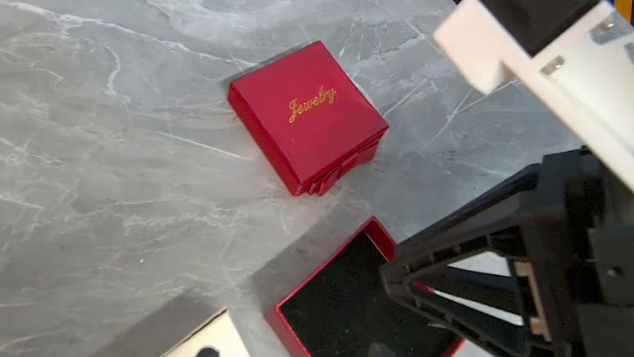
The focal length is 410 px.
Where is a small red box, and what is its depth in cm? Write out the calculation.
Pixel: (314, 124)
Endpoints: (273, 63), (348, 170)
Span in the image = √((348 − 273)² + (170 − 63)²) = 131 px
True span ≈ 9.2 cm
Depth = focal length × true span / span in the image = 410 × 9.2 / 131 = 28.8 cm
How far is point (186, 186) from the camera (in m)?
0.26
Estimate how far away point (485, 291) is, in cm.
18.7
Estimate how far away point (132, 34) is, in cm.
30.7
